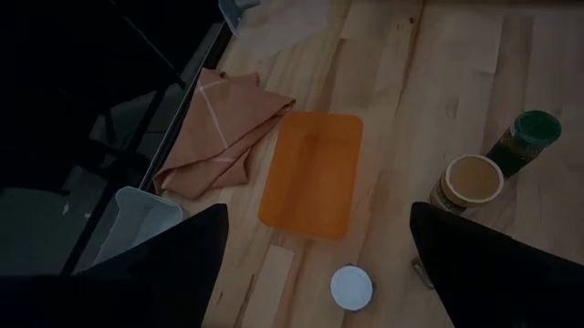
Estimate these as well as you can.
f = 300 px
**Question:** Let me know the depth of the spot at pixel (327, 262). Answer in centimeters. Just the number.
**Answer:** 43.3

**Question:** Estimate how far from the lens the spot at pixel (100, 138) is. Answer in centimeters. Just the number.
**Answer:** 178.8

**Question:** How far is the spot at pixel (523, 176) to the spot at pixel (537, 122)? Answer in centimeters. Just the number.
**Answer:** 11.3

**Question:** how far is it the spot at pixel (273, 277) to the spot at pixel (30, 199)
Answer in centimeters. Just the number.
**Answer:** 201.1

**Question:** What depth would a depth sensor at the camera report for the spot at pixel (523, 176)? Answer in centimeters. Just the number.
**Answer:** 41.5

**Question:** For my depth test, please say which of the spot at pixel (318, 296) and the spot at pixel (30, 199) is the farther object.
**Answer:** spot at pixel (30, 199)

**Question:** Using depth, how far is the spot at pixel (100, 138) from the spot at pixel (318, 296)? Answer in centimeters. Just the number.
**Answer:** 186.6

**Question:** is the camera less than 20 cm away from the spot at pixel (273, 277)
Yes or no?
**Answer:** no

